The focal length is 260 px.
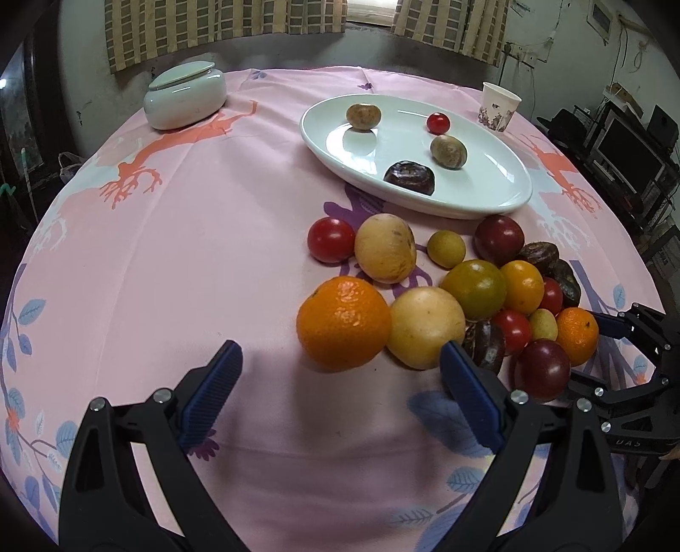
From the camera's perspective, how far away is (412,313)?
0.410 ft

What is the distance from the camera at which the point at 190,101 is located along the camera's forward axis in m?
0.263

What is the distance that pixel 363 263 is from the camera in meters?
0.148

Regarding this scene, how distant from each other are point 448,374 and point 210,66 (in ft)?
1.475

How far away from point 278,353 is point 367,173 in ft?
0.567

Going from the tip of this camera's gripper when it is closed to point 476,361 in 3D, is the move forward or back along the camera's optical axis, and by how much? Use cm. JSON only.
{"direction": "back", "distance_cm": 2.3}

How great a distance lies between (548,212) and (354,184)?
24.7 centimetres

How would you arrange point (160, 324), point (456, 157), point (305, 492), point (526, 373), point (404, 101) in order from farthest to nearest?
1. point (404, 101)
2. point (456, 157)
3. point (160, 324)
4. point (526, 373)
5. point (305, 492)

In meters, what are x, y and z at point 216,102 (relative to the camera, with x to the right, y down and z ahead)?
(-0.185, -0.251, 0.301)

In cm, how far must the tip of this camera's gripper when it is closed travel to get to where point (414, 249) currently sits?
6.8

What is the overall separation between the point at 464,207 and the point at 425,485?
174 millimetres

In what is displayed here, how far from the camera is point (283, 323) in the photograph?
0.145 metres

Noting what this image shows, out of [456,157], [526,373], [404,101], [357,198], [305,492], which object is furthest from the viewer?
[404,101]

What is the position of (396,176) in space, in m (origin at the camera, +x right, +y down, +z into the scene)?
(0.044, -0.072, 0.189)

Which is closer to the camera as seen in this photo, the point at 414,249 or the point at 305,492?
the point at 305,492

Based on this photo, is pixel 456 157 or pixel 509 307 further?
pixel 456 157

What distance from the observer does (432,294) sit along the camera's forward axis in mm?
131

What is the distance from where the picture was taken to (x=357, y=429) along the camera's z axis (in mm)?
114

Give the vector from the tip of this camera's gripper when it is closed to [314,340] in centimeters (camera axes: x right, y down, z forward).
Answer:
(-1.1, -0.3, -1.9)

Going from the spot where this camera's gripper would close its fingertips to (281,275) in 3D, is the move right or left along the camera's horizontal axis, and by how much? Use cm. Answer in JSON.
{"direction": "left", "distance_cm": 3.7}

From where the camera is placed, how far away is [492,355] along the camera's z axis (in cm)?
10.6

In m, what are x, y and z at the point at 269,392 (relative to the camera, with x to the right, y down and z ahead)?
(-0.036, 0.064, 0.121)

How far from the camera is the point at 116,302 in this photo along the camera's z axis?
0.133 m

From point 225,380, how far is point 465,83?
1.275m

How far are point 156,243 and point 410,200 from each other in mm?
194

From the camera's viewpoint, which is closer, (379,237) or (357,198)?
(379,237)

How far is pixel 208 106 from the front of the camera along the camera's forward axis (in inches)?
11.49
